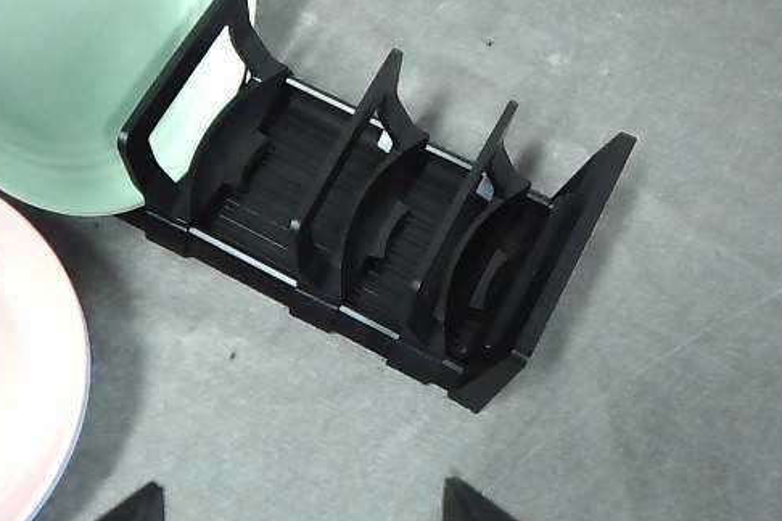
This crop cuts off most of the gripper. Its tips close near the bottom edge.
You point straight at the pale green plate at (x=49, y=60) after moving 11.1 cm to the left and 6.7 cm up.
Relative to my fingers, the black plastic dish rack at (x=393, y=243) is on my right.
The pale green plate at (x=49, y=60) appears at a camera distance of 32.1 cm.
